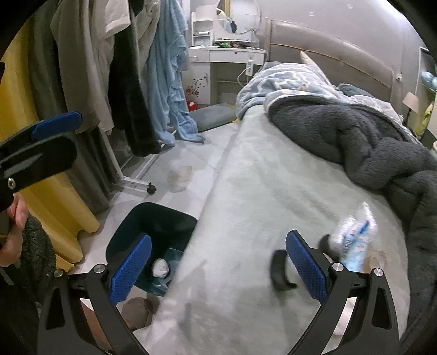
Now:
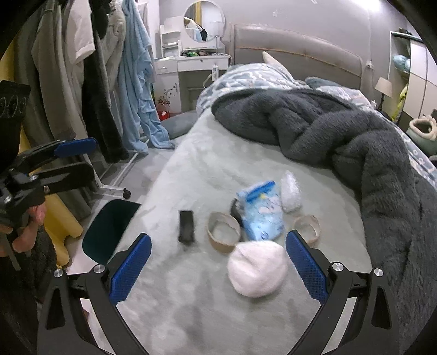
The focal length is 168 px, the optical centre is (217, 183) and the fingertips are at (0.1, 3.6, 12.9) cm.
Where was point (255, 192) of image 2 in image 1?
[357, 234]
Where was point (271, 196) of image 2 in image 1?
[364, 235]
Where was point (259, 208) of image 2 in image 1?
[354, 248]
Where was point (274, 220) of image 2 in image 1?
[360, 258]
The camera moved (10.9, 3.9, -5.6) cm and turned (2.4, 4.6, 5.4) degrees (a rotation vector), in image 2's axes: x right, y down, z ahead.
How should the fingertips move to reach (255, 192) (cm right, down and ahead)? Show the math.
Same point in image 1: (357, 234)
Lens distortion: too large to triangulate
Depth by eye ≈ 20.6 cm
Right of the camera = (x - centre x) · depth / focal length = (255 - 217) · 20.6 / 168 = 4.7 cm
Down from the camera = (y - centre y) · depth / focal length = (192 - 183) · 20.6 / 168 = 1.1 cm
From the fingertips = (right, down, depth) - fingertips = (4.7, 1.1, 20.6) - (0.1, 3.6, 12.9) = (4.6, -2.5, 7.7) cm
Would the fingertips close on that exact spot? no
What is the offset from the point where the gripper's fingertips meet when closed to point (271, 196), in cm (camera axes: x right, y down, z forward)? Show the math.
Same point in image 1: (364, 235)
Lens distortion: too large to triangulate
Depth by eye ≈ 21.2 cm
Right of the camera ≈ 7.0 cm
Down from the camera ≈ 1.7 cm
From the fingertips = (right, down, depth) - fingertips = (7.0, 1.7, 21.2) - (0.1, 3.6, 12.9) = (6.9, -1.9, 8.3) cm
Would the fingertips close on that exact spot? no
